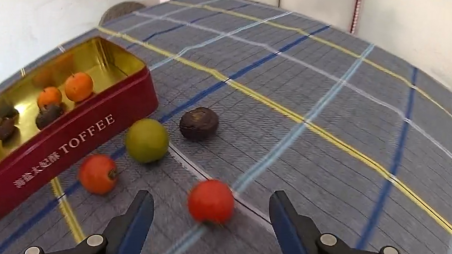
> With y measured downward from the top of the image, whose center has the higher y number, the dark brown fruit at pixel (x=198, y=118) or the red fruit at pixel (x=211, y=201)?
The red fruit.
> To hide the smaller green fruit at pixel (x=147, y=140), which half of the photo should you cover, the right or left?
Left.
